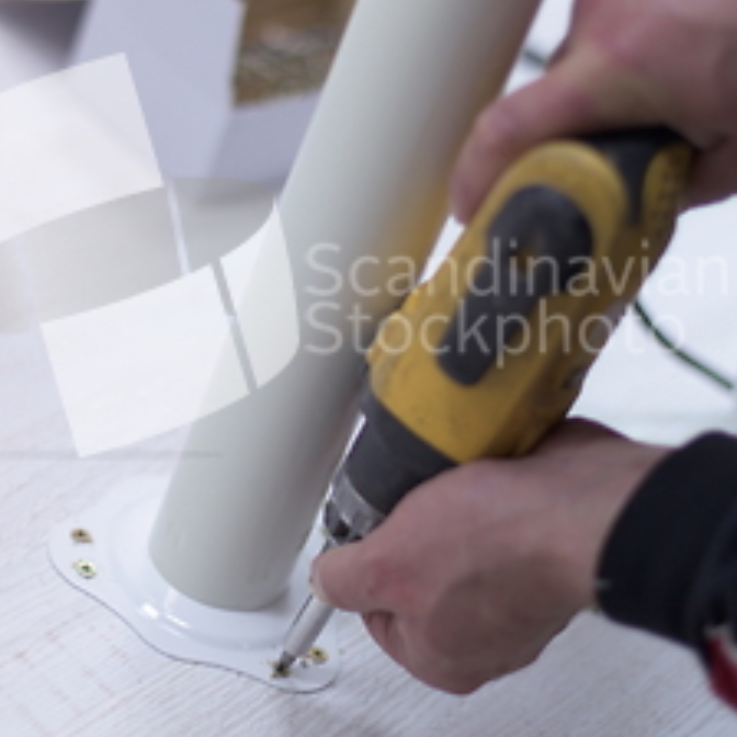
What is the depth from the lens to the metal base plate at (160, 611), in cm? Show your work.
Opposite edges: (56, 529), (332, 682)
True size across the view: about 11.6 cm
Size in pixels = sqrt((332 - 56)^2 + (682 - 529)^2) = 316 px
Focal length: about 1450 px
Depth = focal length * true size / size in pixels = 1450 * 11.6 / 316 = 53.2 cm
